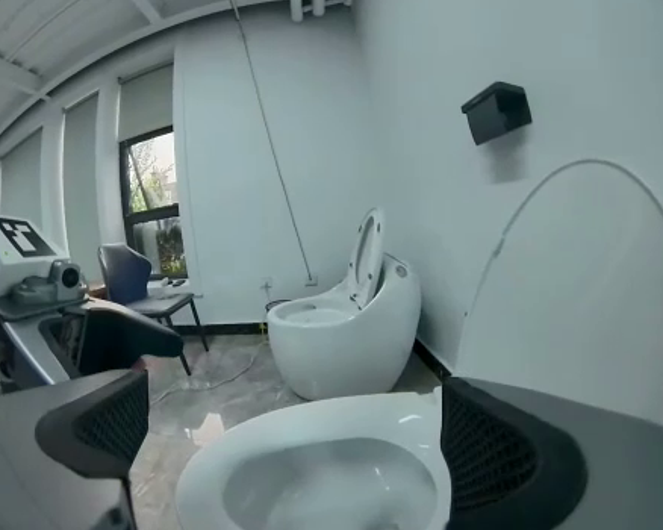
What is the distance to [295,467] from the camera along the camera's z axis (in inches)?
12.67

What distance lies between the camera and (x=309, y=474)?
32.7cm

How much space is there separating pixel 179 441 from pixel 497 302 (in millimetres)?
1110

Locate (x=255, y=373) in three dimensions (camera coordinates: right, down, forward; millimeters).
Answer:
(-412, 613, 1164)

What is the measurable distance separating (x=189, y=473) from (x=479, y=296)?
57.3 cm

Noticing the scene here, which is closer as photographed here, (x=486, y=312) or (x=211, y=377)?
(x=486, y=312)

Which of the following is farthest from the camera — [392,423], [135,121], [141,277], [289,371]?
[135,121]

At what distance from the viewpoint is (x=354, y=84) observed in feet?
4.927

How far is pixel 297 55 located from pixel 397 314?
77.18 inches

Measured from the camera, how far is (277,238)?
63.83 inches

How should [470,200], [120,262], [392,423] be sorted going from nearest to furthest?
1. [392,423]
2. [470,200]
3. [120,262]

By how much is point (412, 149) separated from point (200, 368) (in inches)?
68.82

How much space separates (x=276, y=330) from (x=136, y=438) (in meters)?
0.886

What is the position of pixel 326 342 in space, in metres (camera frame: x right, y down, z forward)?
(-0.014, 0.289, 0.832)

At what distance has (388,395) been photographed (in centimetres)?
41.4

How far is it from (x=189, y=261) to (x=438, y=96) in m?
1.858

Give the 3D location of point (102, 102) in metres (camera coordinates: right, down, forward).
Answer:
(-2.039, -1.571, 1.202)

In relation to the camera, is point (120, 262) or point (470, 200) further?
point (120, 262)

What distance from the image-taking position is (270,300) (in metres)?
1.680

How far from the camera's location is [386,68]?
3.944 ft

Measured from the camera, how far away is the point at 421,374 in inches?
44.83

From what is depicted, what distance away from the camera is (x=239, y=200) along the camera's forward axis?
1549mm

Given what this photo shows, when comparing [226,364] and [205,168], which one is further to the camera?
[205,168]
